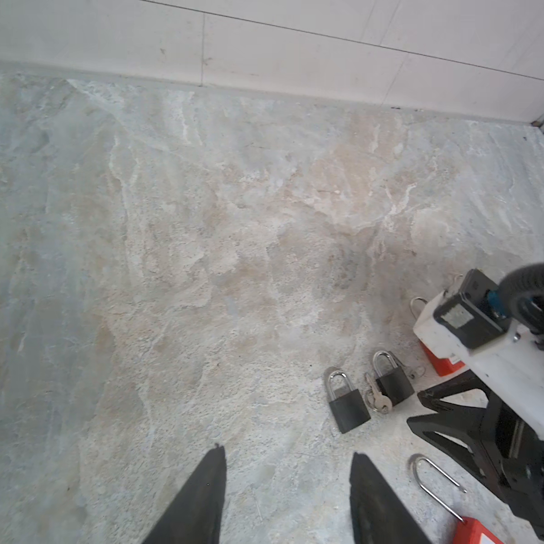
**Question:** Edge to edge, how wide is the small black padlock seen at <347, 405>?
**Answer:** 33 mm.

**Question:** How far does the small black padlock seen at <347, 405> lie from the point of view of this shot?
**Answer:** 285 mm.

